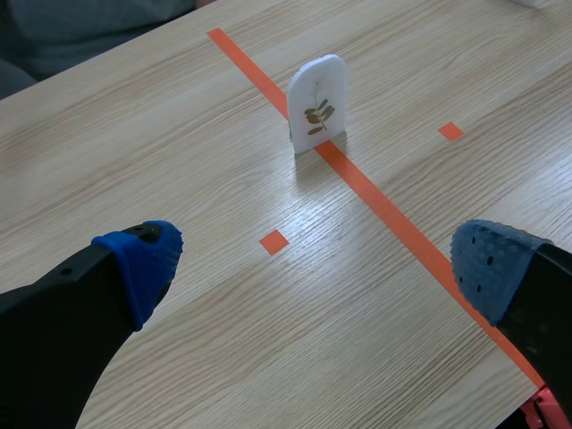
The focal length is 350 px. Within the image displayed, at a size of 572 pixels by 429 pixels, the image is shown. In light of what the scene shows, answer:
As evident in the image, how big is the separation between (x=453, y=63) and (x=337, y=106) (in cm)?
17.8

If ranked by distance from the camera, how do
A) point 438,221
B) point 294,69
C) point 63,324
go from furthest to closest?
point 294,69, point 438,221, point 63,324

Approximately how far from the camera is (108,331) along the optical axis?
0.083 metres

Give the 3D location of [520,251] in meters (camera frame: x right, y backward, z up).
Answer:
(0.053, -0.080, -0.007)

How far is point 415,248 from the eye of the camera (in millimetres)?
307

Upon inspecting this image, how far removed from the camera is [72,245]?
1.138 feet

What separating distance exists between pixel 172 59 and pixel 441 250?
16.28 inches

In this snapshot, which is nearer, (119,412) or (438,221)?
(119,412)

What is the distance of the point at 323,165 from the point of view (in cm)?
36.0

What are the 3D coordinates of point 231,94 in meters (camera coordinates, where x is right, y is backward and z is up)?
(-0.069, -0.425, 0.155)

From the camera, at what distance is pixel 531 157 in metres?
0.339

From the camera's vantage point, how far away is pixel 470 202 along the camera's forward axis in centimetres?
32.3

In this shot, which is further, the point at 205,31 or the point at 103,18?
the point at 103,18

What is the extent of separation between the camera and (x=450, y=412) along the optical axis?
248 mm

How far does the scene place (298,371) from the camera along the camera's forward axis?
27.1 cm

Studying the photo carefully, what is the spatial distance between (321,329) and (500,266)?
0.215 m

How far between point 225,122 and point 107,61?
22.4 cm

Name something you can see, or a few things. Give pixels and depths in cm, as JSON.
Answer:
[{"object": "small leaf card", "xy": [317, 106], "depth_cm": 32.8}]
